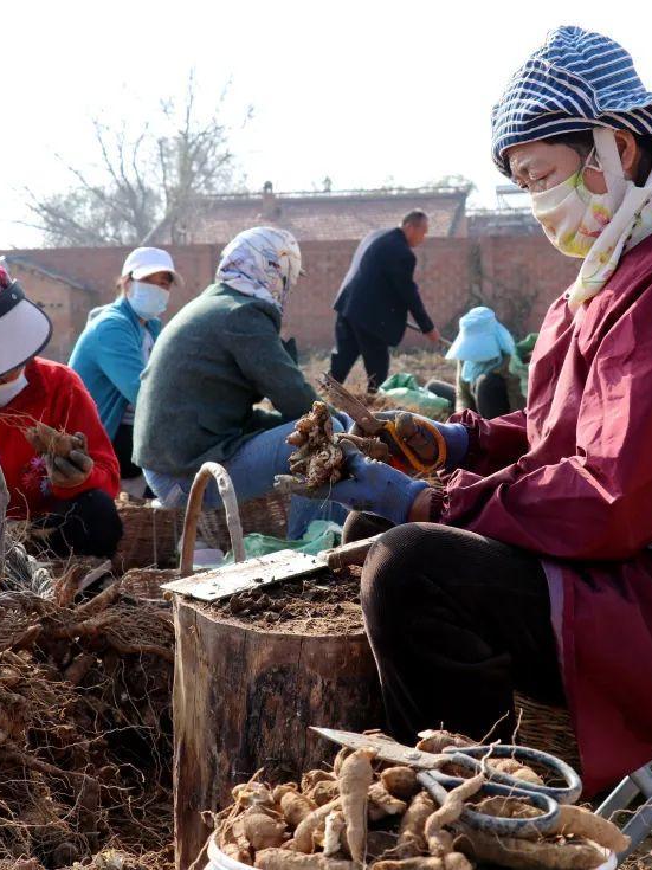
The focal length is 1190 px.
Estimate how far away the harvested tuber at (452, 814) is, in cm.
150.2
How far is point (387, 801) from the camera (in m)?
1.583
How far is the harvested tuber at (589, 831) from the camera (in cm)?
155.4
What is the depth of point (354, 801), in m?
1.556
